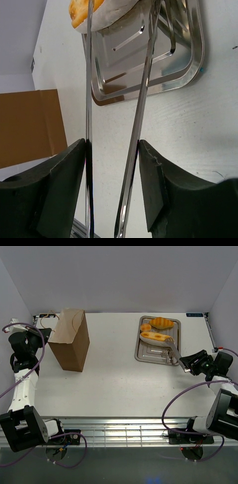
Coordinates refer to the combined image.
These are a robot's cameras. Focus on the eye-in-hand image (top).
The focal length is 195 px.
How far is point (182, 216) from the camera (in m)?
0.057
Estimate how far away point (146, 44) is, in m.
0.255
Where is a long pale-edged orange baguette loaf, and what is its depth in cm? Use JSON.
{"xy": [110, 12], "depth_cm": 26.8}
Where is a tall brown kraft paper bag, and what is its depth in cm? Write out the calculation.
Position in the image: (11, 124)
Endpoints: (5, 93), (18, 163)
Apparent size = sqrt((18 - 5)**2 + (163 - 93)**2) = 71 px
Actual size ~ 20.4 cm
Depth = focal length * actual size / apparent size = 195 * 20.4 / 71 = 56.0 cm
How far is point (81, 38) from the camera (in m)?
0.423
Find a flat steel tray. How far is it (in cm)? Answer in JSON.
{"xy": [159, 82], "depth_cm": 24.1}
